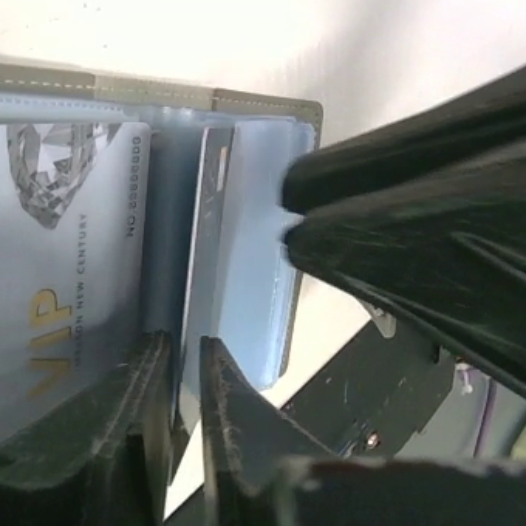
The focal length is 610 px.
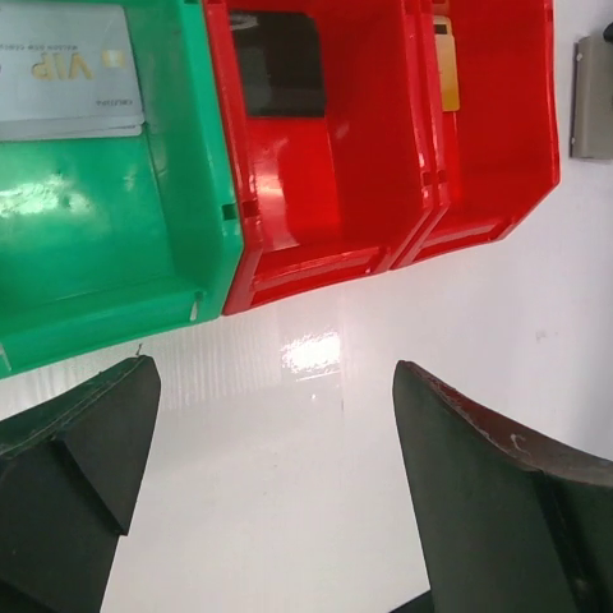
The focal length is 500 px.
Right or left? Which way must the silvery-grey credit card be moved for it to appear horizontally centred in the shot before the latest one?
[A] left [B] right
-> [B] right
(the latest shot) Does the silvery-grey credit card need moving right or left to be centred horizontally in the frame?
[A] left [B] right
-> [B] right
